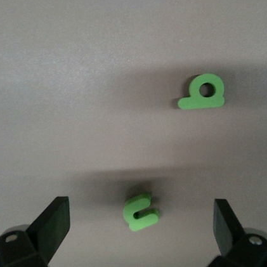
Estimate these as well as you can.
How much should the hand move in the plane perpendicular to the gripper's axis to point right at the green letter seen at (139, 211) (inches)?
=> left: 0.1, down: 0.6
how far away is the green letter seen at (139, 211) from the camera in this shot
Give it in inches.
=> 7.7
